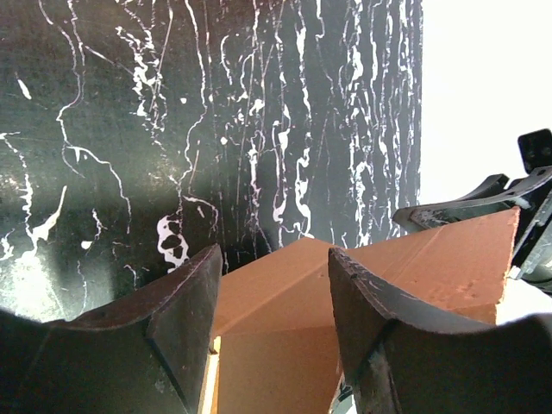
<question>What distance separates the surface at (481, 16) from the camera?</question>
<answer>23.8 inches.</answer>
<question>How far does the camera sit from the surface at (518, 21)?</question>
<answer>22.6 inches.</answer>
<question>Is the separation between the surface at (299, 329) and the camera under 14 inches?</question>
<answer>Yes.</answer>
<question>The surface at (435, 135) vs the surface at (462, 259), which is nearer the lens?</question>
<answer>The surface at (462, 259).</answer>
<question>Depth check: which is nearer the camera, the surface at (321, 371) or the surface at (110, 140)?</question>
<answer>The surface at (321, 371).</answer>
